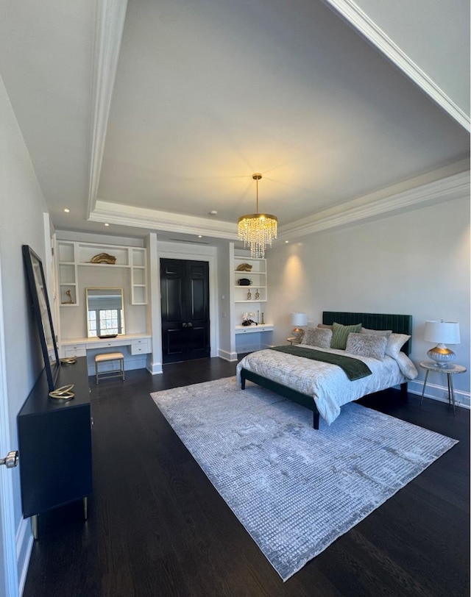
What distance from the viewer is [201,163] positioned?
2965 millimetres

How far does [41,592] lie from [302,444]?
2.08 m

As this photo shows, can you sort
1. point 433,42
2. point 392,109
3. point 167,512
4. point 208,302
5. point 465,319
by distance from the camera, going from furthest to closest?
point 208,302 → point 465,319 → point 392,109 → point 167,512 → point 433,42

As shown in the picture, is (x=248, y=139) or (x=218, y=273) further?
(x=218, y=273)

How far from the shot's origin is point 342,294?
494cm

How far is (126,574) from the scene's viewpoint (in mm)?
1397

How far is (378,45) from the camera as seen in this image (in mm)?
1350

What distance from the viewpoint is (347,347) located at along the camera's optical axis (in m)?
4.07

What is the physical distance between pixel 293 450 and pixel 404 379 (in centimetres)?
236

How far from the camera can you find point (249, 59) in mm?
1686

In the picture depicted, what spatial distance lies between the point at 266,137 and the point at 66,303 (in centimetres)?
426

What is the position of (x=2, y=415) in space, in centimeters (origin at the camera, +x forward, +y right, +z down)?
(115, -103, 52)

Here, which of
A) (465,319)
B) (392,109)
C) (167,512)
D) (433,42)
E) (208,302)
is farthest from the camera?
(208,302)

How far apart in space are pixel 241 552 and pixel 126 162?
3.58 meters

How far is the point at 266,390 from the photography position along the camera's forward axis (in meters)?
4.02

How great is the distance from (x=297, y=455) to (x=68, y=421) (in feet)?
6.30

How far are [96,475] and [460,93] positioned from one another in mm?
3966

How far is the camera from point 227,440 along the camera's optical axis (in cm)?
267

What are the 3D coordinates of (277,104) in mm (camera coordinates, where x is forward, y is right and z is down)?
(2090, 342, -1569)

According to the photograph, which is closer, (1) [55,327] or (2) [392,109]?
(2) [392,109]

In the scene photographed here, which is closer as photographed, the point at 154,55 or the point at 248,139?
the point at 154,55

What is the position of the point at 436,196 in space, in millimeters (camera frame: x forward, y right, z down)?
(3408, 2656, -1345)

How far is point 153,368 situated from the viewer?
4992mm
